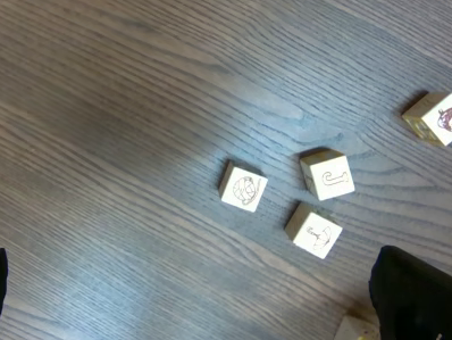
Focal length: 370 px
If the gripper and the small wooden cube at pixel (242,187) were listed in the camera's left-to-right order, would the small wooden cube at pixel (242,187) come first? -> No
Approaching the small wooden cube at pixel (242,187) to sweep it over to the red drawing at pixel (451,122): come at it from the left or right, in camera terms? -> Left
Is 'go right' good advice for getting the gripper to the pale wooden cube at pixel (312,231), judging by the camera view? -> Yes
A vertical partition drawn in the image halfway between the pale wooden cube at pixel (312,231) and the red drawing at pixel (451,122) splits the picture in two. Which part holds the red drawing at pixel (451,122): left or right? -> Right
